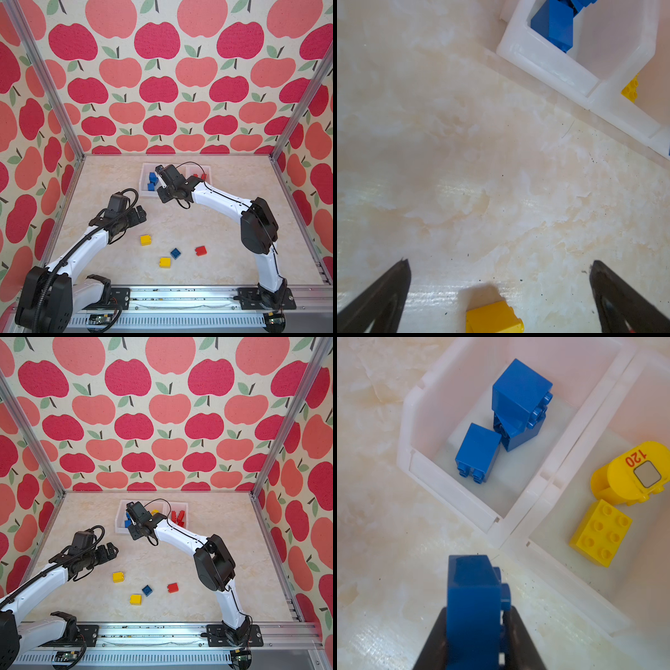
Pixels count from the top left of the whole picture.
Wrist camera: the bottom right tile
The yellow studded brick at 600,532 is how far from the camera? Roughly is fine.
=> Its depth is about 20 centimetres.
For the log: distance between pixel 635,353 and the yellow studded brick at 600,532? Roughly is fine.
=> Just about 13 centimetres.
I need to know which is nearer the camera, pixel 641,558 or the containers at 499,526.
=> The containers at 499,526 is the nearer one.
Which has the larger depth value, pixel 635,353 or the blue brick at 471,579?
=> My answer is pixel 635,353.
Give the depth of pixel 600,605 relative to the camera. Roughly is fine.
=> Close to 17 centimetres.
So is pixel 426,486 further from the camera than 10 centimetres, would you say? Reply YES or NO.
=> YES
